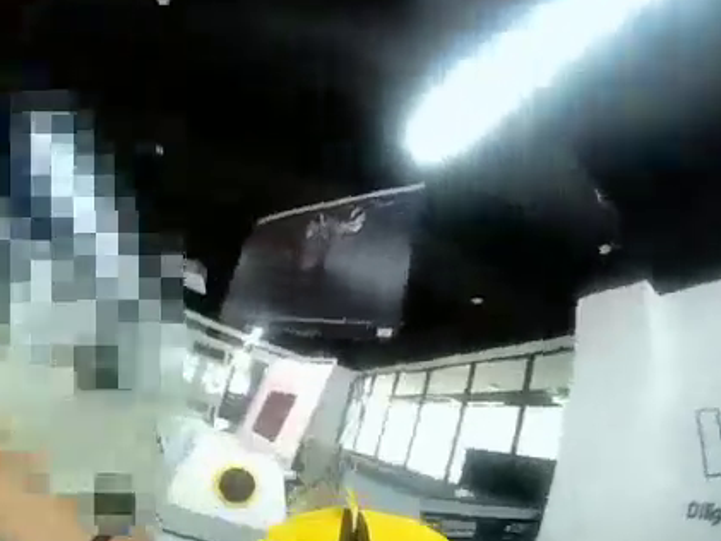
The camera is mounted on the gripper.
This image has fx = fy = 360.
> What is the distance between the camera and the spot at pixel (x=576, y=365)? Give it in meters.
2.35 m.
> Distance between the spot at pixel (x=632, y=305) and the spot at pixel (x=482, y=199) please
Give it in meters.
About 1.40 m, straight-line.
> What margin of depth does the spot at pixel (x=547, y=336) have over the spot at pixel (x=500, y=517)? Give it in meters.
Depth difference is 1.59 m.
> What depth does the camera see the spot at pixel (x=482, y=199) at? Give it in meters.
Roughly 2.41 m from the viewpoint.
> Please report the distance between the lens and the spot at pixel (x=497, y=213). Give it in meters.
2.45 m from the camera.
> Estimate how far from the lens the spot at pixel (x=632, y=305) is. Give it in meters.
Around 2.14 m.
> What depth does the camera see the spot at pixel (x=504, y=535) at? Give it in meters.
Looks like 1.94 m.
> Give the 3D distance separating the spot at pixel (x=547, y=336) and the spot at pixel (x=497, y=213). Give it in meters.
Around 1.89 m, point to point.
